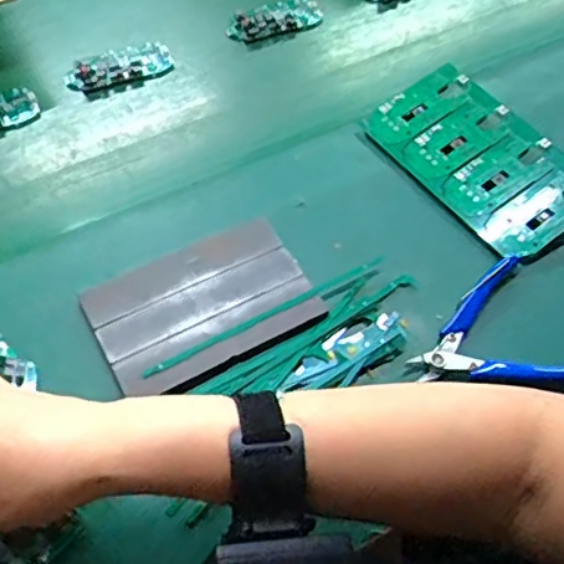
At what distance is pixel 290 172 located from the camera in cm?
57.8

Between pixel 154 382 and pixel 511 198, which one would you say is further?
pixel 511 198

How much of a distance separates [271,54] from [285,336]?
1.061 ft

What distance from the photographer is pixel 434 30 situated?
711 mm

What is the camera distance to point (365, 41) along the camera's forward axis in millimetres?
691

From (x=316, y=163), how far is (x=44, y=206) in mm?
224

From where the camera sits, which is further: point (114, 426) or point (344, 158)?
point (344, 158)

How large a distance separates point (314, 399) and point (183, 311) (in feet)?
0.530

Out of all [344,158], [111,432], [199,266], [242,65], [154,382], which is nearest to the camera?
[111,432]

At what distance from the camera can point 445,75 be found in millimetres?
611

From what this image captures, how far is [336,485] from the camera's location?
338 millimetres

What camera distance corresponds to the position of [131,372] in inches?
18.19

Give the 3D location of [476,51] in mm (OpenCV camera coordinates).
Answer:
(193, -228, 682)

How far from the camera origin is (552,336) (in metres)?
0.503

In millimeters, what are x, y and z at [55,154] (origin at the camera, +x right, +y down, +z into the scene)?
(-192, -108, 589)

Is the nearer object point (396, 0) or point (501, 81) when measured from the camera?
point (501, 81)

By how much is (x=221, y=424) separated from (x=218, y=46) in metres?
0.460

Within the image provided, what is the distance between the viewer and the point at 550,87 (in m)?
0.639

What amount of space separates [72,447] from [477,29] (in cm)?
58.5

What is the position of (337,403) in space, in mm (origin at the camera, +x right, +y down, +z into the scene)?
(28, 61, 355)

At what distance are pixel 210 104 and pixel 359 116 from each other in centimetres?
13.7

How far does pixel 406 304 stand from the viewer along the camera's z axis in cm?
50.3

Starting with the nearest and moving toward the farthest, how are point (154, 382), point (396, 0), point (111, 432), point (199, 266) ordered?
point (111, 432), point (154, 382), point (199, 266), point (396, 0)
